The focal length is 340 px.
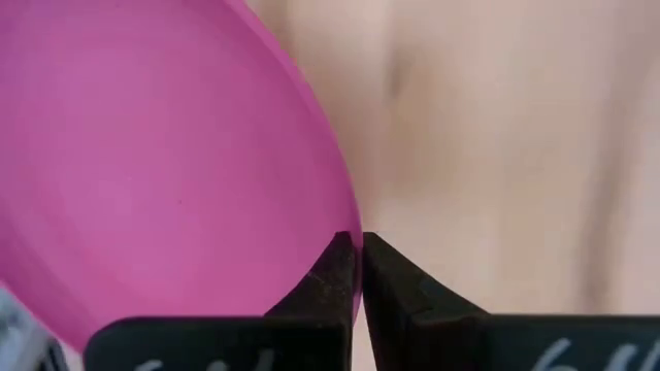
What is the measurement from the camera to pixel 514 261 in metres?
0.151

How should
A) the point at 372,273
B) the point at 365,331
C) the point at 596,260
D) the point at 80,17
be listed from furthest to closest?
the point at 365,331
the point at 596,260
the point at 80,17
the point at 372,273

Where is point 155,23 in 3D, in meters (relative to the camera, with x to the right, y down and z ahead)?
(-0.059, -0.056, 0.113)

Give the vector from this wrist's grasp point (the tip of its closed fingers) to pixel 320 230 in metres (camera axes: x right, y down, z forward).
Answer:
(-0.013, -0.004, 0.009)

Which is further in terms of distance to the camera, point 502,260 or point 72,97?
point 502,260

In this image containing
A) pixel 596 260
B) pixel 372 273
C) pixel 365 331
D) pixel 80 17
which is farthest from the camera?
pixel 365 331

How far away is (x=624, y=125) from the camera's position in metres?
0.127

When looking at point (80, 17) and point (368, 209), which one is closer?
point (80, 17)

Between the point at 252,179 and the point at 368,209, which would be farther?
the point at 368,209

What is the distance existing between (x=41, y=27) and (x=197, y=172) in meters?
0.077

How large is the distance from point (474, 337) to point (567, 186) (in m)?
0.131

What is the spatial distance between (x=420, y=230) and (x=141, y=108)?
129mm

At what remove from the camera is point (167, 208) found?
5.50 inches

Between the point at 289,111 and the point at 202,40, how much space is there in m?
0.038

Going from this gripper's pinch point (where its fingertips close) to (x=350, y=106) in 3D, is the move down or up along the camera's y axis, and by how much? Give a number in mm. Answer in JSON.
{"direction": "up", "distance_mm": 54}

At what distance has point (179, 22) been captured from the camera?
0.111 metres

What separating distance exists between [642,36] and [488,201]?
0.257ft

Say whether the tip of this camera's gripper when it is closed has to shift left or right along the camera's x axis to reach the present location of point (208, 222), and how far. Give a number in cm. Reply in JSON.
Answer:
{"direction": "left", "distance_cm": 5.9}

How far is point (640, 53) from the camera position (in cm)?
11.9

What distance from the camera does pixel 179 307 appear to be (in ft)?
0.495

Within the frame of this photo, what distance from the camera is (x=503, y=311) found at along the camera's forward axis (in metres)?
0.159

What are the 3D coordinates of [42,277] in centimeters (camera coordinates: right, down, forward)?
(-13.5, 4.2, 15.6)

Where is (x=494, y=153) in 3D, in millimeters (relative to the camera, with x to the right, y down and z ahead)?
(70, -15, 140)

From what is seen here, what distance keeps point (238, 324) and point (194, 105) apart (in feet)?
0.349

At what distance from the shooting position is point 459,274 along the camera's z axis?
0.158 meters

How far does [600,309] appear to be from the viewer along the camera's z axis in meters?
0.148

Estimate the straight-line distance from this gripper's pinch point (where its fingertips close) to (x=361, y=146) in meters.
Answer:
0.057
